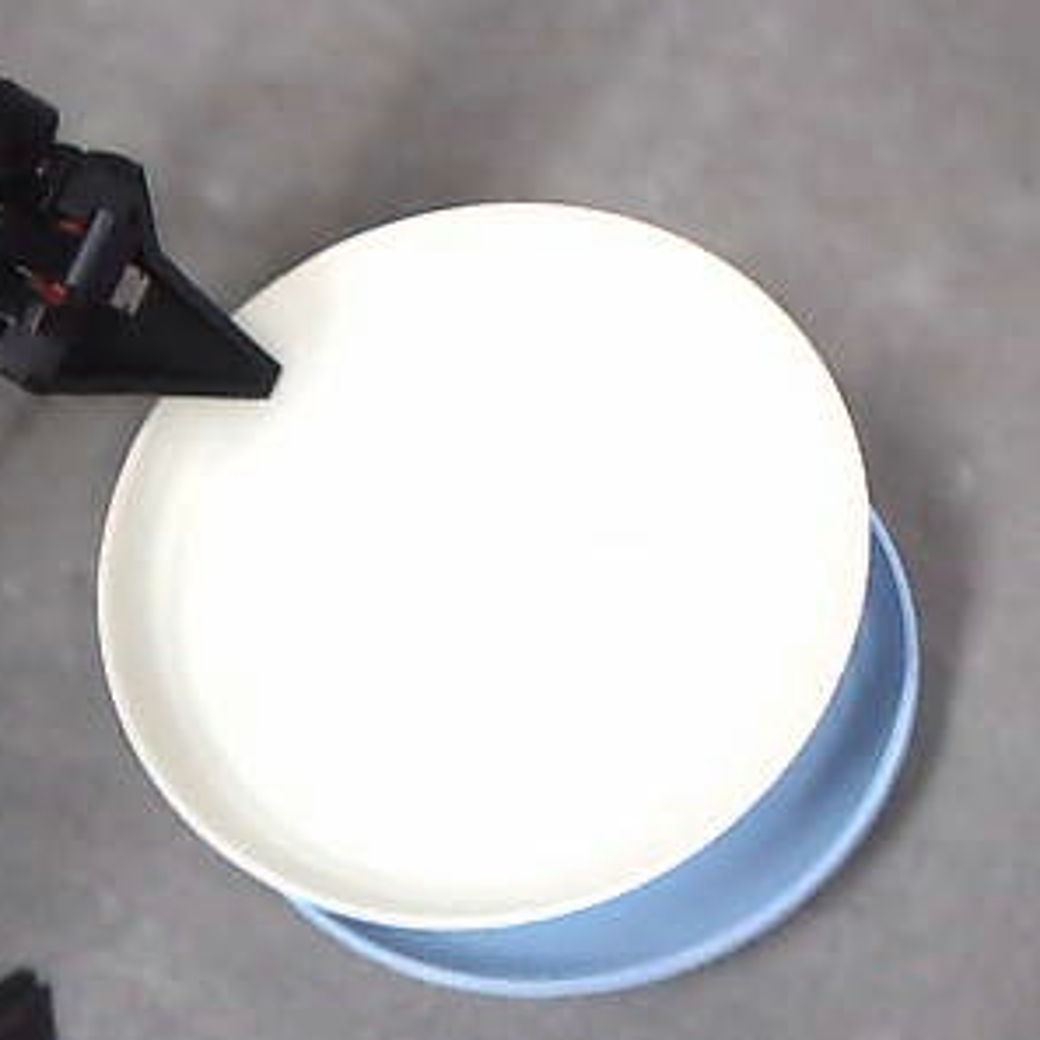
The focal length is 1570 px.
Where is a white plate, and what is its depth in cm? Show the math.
Pixel: (484, 611)
Edges: (210, 843), (762, 291)
Apparent size = sqrt((762 - 210)**2 + (843 - 291)**2) = 781 px
Real size ~ 20.0 cm
Depth = focal length * real size / apparent size = 1570 * 20.0 / 781 = 40.2 cm
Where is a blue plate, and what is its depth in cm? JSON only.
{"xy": [740, 887], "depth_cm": 41.0}
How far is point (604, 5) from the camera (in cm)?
60.8
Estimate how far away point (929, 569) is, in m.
0.468
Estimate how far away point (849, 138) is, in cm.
55.9
